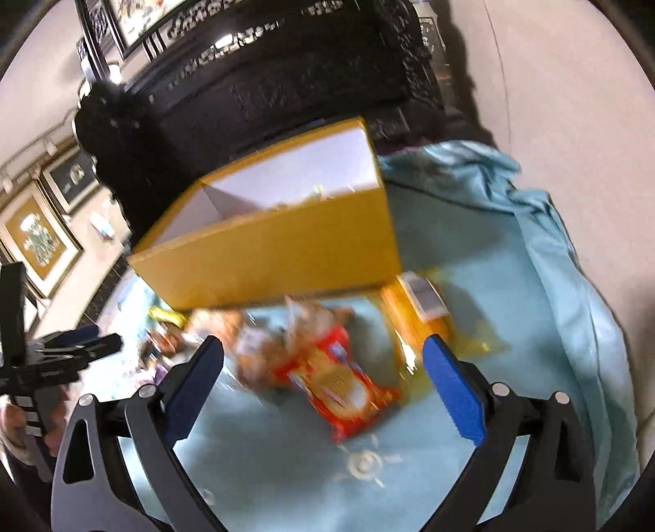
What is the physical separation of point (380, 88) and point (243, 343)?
48.0cm

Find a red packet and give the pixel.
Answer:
(340, 385)

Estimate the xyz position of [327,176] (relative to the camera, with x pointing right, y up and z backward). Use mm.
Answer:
(3, 150, -394)

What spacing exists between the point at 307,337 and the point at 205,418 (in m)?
0.147

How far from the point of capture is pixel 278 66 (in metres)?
0.358

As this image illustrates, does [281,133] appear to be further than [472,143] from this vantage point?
Yes

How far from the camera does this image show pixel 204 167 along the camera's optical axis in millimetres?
507

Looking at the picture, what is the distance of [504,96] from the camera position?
202 mm

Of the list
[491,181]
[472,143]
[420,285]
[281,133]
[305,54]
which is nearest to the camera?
[420,285]

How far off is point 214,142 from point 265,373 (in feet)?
1.610

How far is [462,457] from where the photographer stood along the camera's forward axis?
118 millimetres

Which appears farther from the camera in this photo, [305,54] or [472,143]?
[305,54]

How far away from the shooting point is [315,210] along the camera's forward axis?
0.599 feet

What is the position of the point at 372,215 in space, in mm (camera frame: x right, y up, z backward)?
(35, 39, -181)

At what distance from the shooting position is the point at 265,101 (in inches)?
16.10

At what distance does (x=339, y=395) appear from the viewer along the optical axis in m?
0.159

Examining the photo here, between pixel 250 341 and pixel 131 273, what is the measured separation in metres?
3.381

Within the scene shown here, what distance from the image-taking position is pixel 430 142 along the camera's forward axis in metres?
0.389
